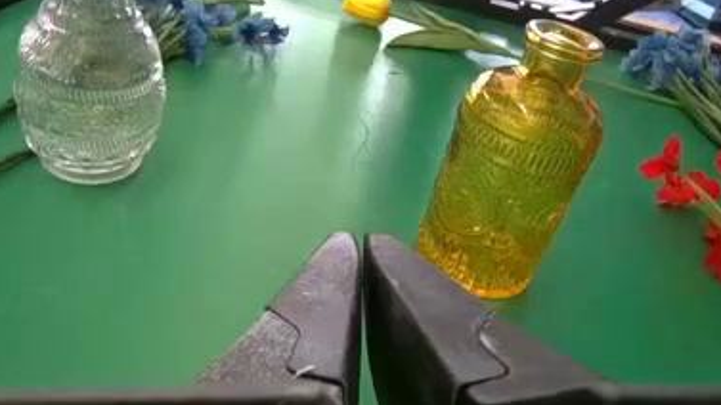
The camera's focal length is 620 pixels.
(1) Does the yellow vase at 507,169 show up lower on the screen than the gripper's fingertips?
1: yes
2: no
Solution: 2
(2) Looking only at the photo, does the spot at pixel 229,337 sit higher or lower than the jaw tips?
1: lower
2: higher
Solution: 1
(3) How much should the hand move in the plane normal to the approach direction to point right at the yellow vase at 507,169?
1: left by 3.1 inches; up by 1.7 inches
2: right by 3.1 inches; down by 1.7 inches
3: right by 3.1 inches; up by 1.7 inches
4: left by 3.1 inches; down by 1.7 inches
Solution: 2
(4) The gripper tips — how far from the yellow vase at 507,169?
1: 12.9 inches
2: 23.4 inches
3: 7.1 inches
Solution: 3
